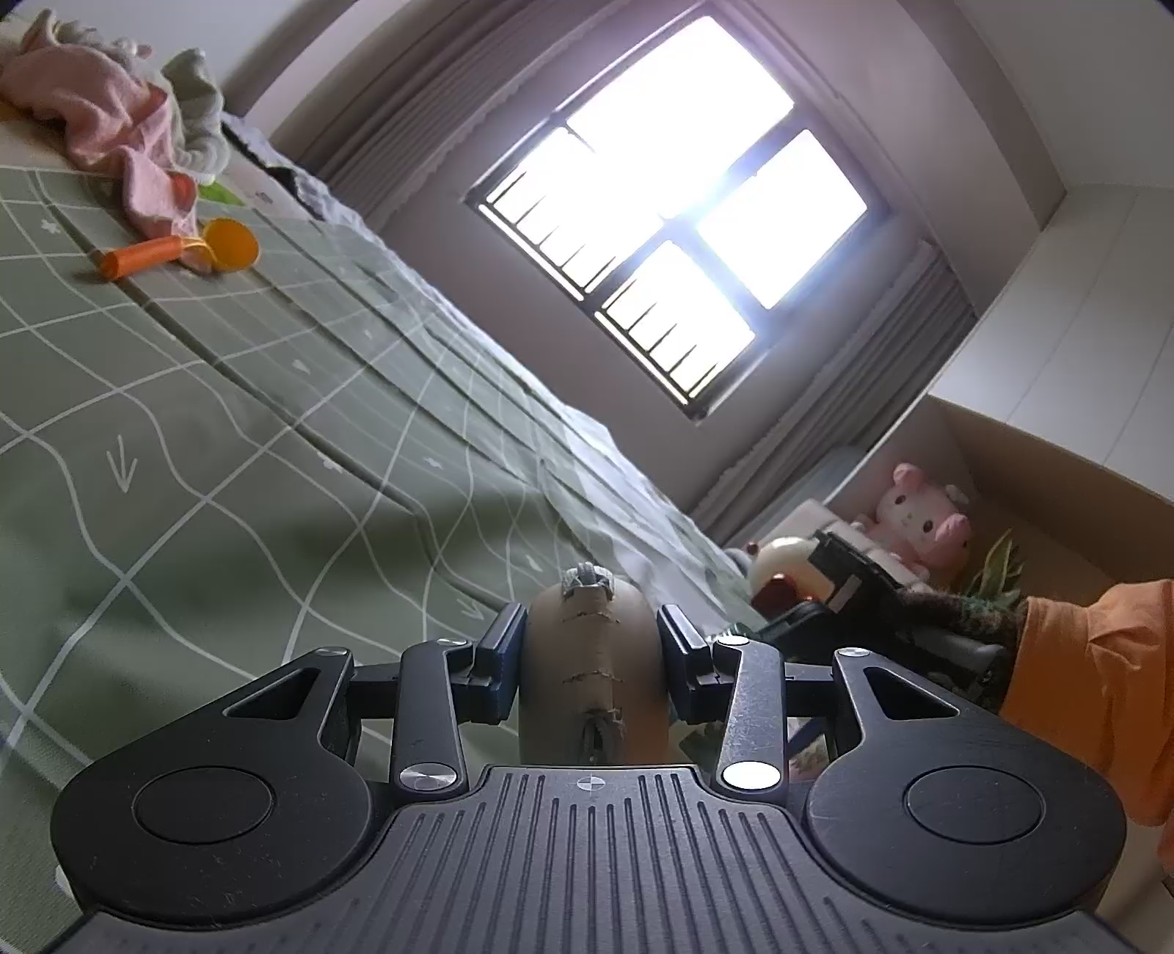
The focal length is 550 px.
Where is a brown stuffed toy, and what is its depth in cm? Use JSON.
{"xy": [591, 676], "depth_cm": 10.5}
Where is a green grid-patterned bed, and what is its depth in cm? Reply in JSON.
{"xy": [221, 456], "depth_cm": 16.2}
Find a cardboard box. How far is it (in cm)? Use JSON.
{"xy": [1043, 478], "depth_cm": 121.7}
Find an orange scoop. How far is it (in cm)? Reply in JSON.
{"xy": [147, 257], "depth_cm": 19.0}
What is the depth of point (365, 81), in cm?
152.1
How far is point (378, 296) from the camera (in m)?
0.629
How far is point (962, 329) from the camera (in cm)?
230.9
